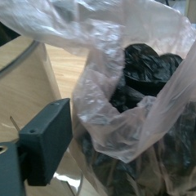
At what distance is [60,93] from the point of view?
1.102 feet

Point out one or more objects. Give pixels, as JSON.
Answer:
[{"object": "bag", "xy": [142, 82]}]

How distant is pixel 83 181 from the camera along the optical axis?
0.199 meters

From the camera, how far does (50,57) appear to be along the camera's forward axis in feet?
1.507

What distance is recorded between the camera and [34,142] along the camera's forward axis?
0.228 ft
